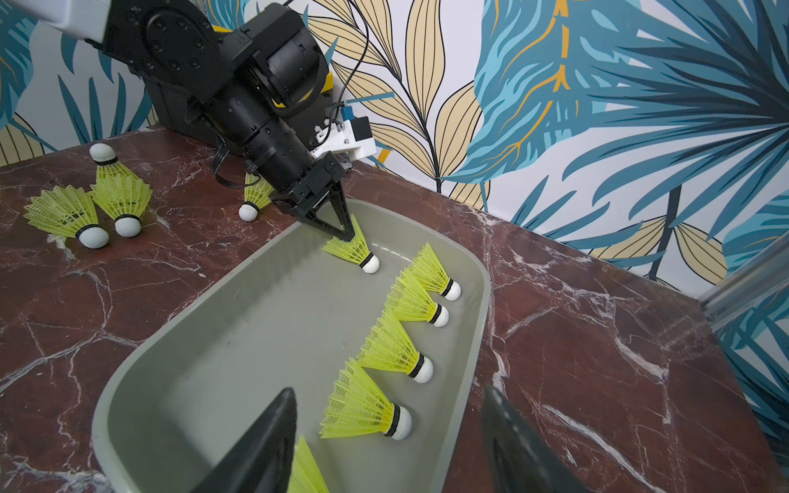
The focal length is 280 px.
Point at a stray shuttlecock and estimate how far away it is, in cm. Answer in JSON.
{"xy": [387, 353], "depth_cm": 28.1}
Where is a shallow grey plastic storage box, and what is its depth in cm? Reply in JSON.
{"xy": [272, 331], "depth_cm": 32.1}
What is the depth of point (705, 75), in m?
0.38
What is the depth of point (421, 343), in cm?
33.6
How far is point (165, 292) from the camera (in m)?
0.34
